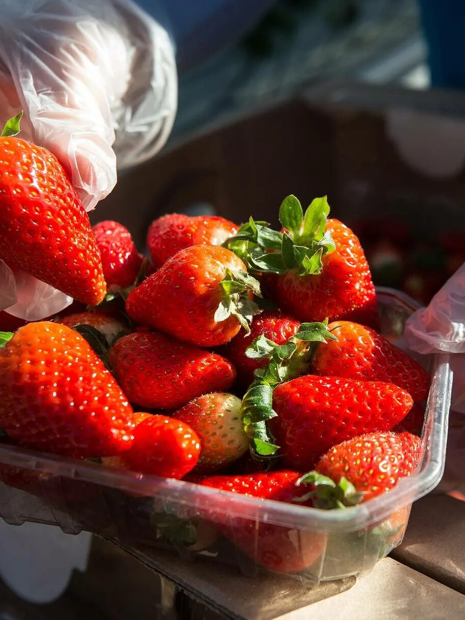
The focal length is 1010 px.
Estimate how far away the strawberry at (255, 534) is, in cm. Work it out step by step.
Opposite edges: (199, 483), (321, 555)
Physical size ~ 4.3 cm
Apparent size = sqrt((321 - 199)**2 + (555 - 483)**2) = 142 px
Depth = focal length * physical size / apparent size = 1010 * 4.3 / 142 = 30.6 cm
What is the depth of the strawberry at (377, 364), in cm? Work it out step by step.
Opposite edges: (316, 348), (429, 379)
Physical size ~ 4.0 cm
Apparent size = sqrt((429 - 316)**2 + (379 - 348)**2) = 117 px
Depth = focal length * physical size / apparent size = 1010 * 4.0 / 117 = 34.5 cm
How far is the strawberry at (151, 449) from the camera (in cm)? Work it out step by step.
Opposite edges: (103, 457), (187, 473)
Physical size ~ 2.6 cm
Apparent size = sqrt((187 - 103)**2 + (473 - 457)**2) = 86 px
Depth = focal length * physical size / apparent size = 1010 * 2.6 / 86 = 30.5 cm
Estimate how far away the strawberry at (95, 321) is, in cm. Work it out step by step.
Opposite edges: (54, 320), (130, 330)
Physical size ~ 2.7 cm
Apparent size = sqrt((130 - 54)**2 + (330 - 320)**2) = 77 px
Depth = focal length * physical size / apparent size = 1010 * 2.7 / 77 = 35.4 cm
